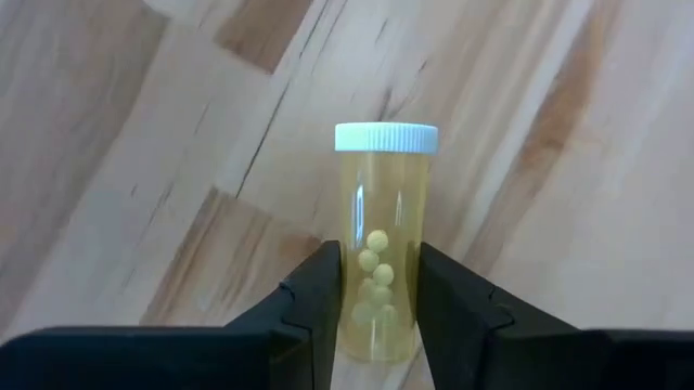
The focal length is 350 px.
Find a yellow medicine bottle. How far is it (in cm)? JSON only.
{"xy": [386, 150], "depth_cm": 8.7}
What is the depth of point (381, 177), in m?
0.090
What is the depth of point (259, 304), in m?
0.065
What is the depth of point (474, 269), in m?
0.129
